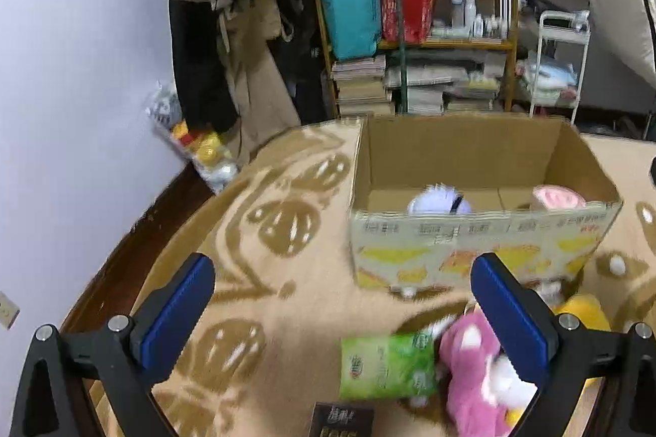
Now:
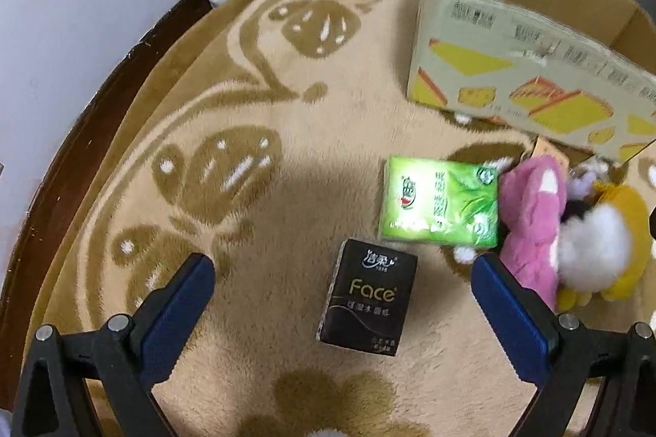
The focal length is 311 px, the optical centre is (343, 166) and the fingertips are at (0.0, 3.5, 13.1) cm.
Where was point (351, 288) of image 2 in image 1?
[321, 436]
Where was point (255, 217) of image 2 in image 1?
[249, 388]
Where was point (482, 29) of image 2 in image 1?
[393, 234]
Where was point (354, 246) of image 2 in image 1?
[320, 408]
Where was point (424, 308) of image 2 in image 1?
out of view
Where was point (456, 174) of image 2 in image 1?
[395, 346]
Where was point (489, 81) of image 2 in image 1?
[417, 263]
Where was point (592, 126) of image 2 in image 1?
[526, 263]
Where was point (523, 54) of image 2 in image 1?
[434, 241]
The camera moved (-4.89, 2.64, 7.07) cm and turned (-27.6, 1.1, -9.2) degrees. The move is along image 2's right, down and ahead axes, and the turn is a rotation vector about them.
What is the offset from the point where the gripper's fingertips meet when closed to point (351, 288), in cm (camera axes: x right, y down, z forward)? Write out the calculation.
Same point in image 1: (321, 436)
Lens distortion: too large to triangulate
Depth: about 16.6 cm
Right of the camera: about 0.5 cm
Down from the camera: about 6.9 cm
Offset = (right, down, depth) - fingertips = (0.5, 6.9, 16.6) - (0.0, 3.5, 13.1) = (0.5, 3.4, 3.5) cm
Would the fingertips close on that exact spot? no
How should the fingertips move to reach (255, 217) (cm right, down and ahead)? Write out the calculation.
Same point in image 1: (249, 388)
Lens distortion: too large to triangulate
Depth: about 20.9 cm
Right of the camera: about -6.1 cm
Down from the camera: about 3.6 cm
Offset = (right, down, depth) - fingertips = (-6.1, 3.6, 20.9) - (0.0, 3.5, 13.1) = (-6.1, 0.1, 7.8) cm
Would the fingertips close on that exact spot? no
